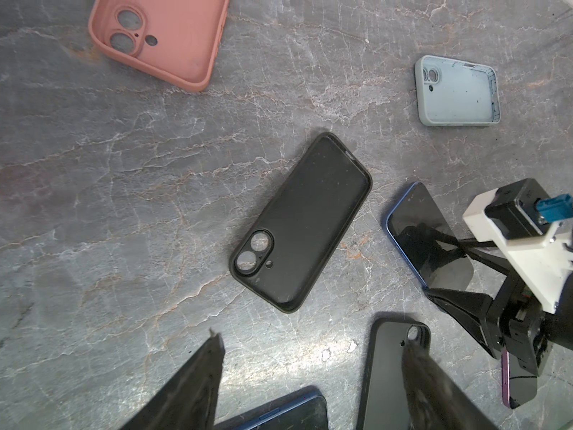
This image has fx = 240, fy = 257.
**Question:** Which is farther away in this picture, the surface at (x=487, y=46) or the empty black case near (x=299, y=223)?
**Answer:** surface at (x=487, y=46)

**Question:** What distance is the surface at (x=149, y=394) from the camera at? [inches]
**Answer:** 7.3

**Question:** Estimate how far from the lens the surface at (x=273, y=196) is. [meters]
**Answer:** 0.212

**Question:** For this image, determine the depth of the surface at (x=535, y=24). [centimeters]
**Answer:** 35.5

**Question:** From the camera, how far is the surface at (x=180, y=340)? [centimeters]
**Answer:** 19.2

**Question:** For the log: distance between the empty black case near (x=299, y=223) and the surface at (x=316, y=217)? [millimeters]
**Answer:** 17

